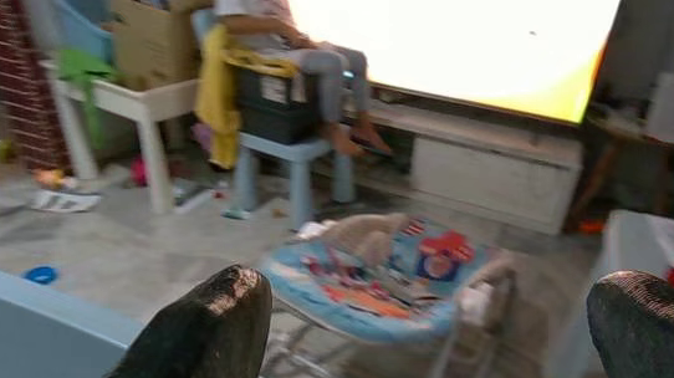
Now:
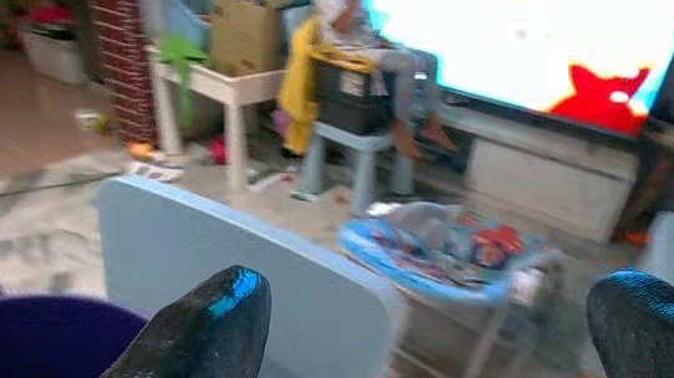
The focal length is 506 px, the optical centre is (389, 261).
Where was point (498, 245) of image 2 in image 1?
[446, 254]
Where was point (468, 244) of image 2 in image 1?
[414, 255]
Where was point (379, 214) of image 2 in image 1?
[310, 236]
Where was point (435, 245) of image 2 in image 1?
[378, 261]
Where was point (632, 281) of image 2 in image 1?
on the gripper
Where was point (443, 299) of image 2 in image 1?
[383, 337]
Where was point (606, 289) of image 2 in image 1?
on the gripper
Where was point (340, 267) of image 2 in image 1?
hidden
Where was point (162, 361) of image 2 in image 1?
on the gripper
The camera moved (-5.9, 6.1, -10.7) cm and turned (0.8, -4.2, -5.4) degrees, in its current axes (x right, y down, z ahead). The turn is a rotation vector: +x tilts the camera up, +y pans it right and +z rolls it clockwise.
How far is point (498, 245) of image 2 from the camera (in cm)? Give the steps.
Match in image 1: (446, 254)
Lens distortion: small
With the camera's turn undone = (446, 254) rotated by (-0.8, 4.2, 5.4) degrees = (484, 268)
Shift in y = 268 - 245 = 23 px
Pixels from centre = 268 - 261 = 7 px
Depth = (focal length · move down - pixels from centre · move ahead) / shift = (506 · 6.1 - 7 · (-10.7)) / 23 = (3086.6 - (-74.9)) / 23 = 3161.5 / 23 = 137.5 cm
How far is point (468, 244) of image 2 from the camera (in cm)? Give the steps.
Match in image 1: (414, 255)
Lens distortion: small
With the camera's turn undone = (414, 255) rotated by (-0.8, 4.2, 5.4) degrees = (451, 266)
Shift in y = 266 - 244 = 22 px
Pixels from centre = 266 - 261 = 5 px
Depth = (focal length · move down - pixels from centre · move ahead) / shift = (506 · 6.1 - 5 · (-10.7)) / 22 = (3086.6 - (-53.5)) / 22 = 3140.1 / 22 = 142.7 cm
